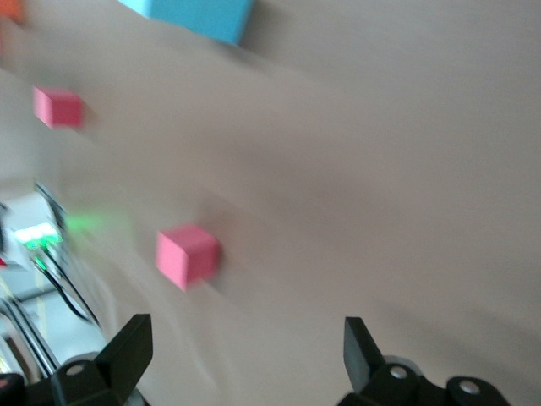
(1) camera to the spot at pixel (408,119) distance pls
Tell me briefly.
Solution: Roughly 288 mm from the viewpoint.
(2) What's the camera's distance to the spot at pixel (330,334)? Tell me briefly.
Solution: I'd estimate 385 mm.
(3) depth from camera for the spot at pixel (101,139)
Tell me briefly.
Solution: Estimated at 631 mm.
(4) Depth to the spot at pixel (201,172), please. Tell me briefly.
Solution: I'd estimate 470 mm.
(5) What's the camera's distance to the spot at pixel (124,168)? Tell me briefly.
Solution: Roughly 598 mm.
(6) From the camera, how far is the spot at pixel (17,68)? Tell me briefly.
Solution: It's roughly 824 mm from the lens.
